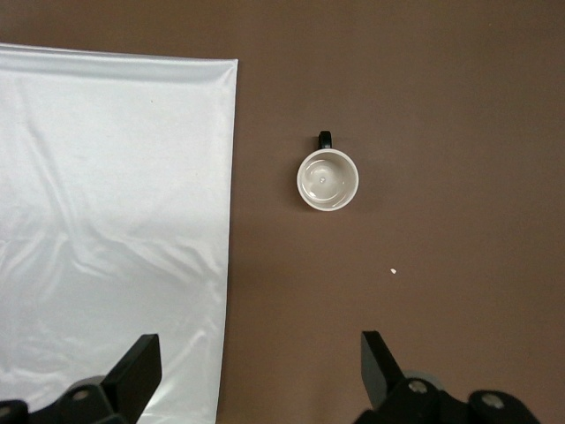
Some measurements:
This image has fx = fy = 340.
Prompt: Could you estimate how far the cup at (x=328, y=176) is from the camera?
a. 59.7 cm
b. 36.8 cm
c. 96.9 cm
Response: a

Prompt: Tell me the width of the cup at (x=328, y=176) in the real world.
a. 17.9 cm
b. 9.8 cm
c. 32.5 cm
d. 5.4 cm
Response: b

